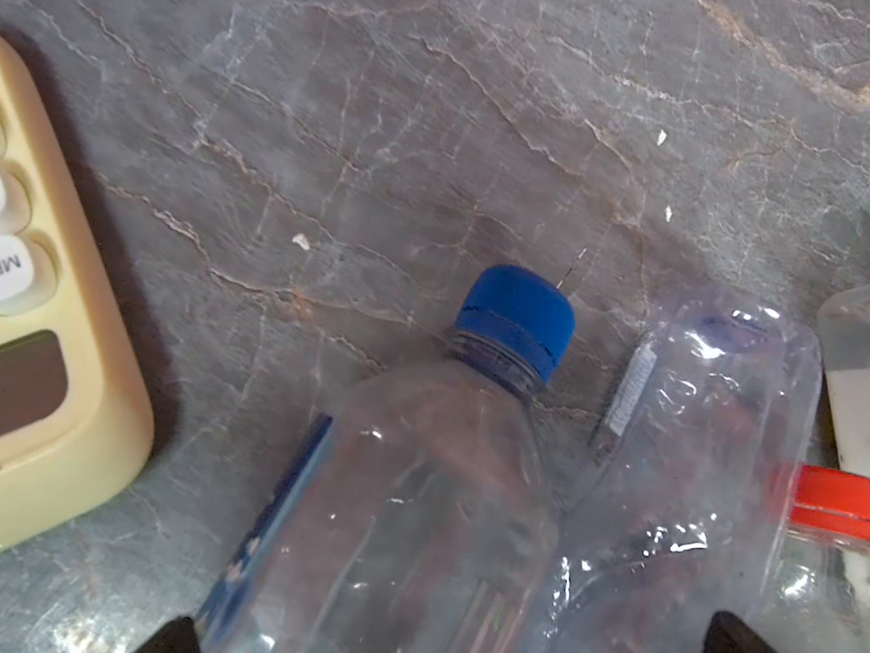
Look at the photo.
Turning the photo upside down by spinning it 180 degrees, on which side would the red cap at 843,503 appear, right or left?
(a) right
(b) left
b
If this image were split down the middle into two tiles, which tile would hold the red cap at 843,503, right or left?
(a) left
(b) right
b
